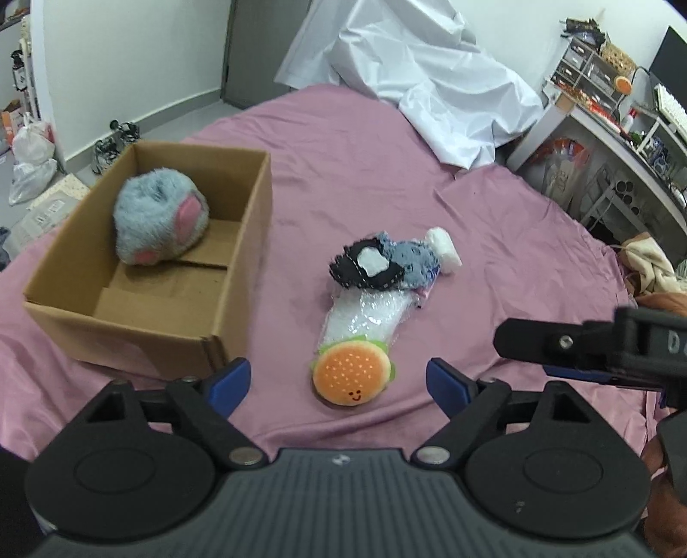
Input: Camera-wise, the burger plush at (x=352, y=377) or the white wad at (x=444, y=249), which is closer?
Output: The burger plush.
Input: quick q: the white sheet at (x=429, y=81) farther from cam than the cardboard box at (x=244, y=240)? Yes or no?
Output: Yes.
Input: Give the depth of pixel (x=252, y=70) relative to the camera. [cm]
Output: 126.3 cm.
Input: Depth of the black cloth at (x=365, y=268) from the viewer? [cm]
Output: 27.5 cm.
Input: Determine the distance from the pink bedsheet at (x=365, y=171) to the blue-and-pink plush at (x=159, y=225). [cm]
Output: 31.1 cm.
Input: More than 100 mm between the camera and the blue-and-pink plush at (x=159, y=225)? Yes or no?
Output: Yes.
